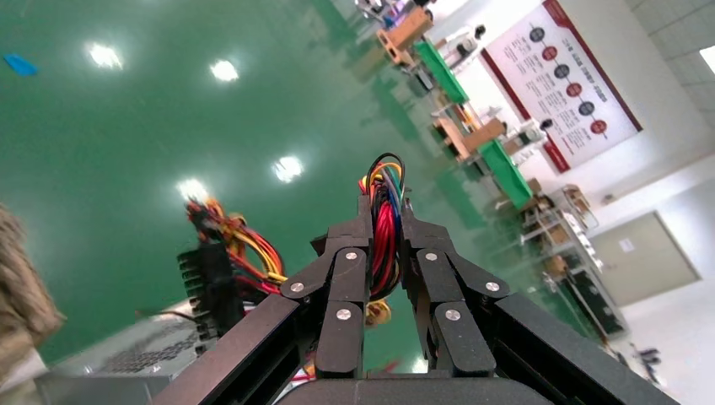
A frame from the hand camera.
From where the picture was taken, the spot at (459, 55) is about 6.15 m away.
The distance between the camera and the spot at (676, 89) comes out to 5.99 m.
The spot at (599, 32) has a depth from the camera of 6.15 m.
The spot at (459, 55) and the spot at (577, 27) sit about 2.10 m from each other.
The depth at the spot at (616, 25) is 6.07 m.
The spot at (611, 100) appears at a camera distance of 6.20 m.
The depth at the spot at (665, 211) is 6.21 m.
